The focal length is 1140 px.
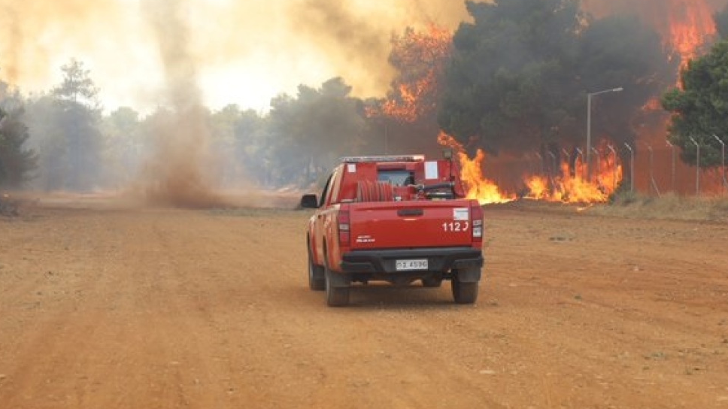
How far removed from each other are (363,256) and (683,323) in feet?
13.0

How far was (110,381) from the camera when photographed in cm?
944

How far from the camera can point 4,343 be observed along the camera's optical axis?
1168 centimetres

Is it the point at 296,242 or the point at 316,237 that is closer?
the point at 316,237

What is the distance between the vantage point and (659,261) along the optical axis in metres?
22.2

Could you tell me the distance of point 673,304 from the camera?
14832 mm

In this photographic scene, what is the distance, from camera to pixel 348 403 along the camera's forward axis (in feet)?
27.6

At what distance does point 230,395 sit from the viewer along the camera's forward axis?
879 cm

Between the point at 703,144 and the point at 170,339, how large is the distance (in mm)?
39639

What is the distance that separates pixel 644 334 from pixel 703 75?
39.9 m

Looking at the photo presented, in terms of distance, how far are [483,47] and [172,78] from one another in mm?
18692

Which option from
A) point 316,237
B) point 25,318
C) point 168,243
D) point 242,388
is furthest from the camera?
point 168,243

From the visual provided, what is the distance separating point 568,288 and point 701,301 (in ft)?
8.34

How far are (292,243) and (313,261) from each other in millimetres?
13310

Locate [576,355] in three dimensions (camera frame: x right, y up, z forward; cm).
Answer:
(197, -140, 1056)

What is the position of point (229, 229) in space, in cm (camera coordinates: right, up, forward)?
(-450, -84, 3819)

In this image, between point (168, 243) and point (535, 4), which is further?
point (535, 4)

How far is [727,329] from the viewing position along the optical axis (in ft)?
40.5

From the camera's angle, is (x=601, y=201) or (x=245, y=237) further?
(x=601, y=201)

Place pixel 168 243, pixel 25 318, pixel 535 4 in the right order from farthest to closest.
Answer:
pixel 535 4 > pixel 168 243 > pixel 25 318

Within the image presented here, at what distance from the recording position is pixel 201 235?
112ft

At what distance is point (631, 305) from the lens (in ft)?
48.5

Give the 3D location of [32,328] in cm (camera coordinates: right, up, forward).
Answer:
(-374, -141, 1287)
